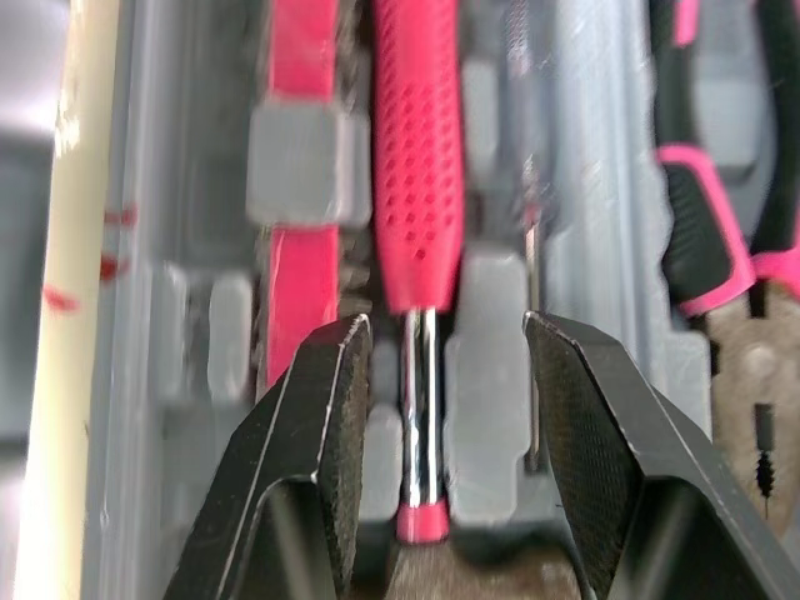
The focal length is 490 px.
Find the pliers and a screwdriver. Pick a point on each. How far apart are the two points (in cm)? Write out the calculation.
Pliers: at (743, 288), depth ≈ 12.0 cm
Screwdriver: at (418, 105), depth ≈ 12.1 cm
Difference in the image plane ≈ 9.3 cm
Depth difference = 12.1 - 12.0 = 0.1 cm
Distance = √(difference in the image plane² + depth difference²) = √(9.3² + 0.1²) = 9.3 cm
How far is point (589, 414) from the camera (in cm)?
7.0
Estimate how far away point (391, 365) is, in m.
0.12
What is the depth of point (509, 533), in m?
0.12
